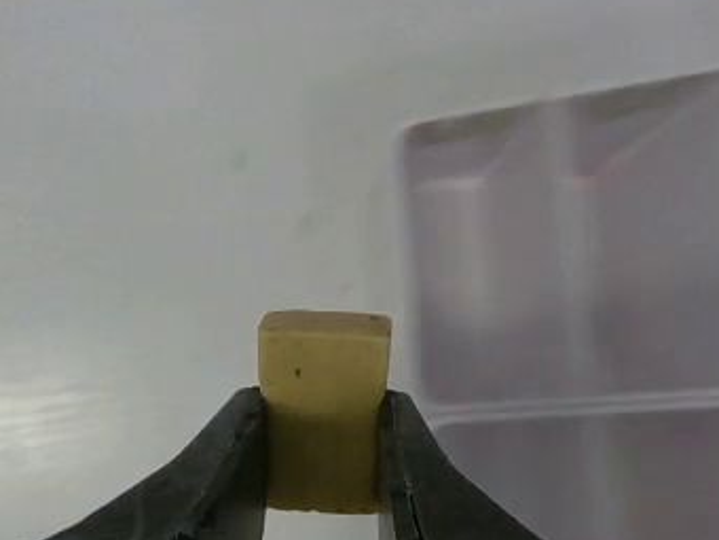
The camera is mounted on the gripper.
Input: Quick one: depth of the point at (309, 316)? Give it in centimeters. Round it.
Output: 14 centimeters.
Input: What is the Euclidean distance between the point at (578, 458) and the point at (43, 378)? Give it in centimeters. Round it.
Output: 19 centimeters.
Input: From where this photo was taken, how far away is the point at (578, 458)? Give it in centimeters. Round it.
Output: 26 centimeters.
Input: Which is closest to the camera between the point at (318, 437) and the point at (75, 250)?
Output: The point at (318, 437).
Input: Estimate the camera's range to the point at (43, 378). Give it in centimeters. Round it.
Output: 31 centimeters.
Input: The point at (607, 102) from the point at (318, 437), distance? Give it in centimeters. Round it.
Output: 17 centimeters.
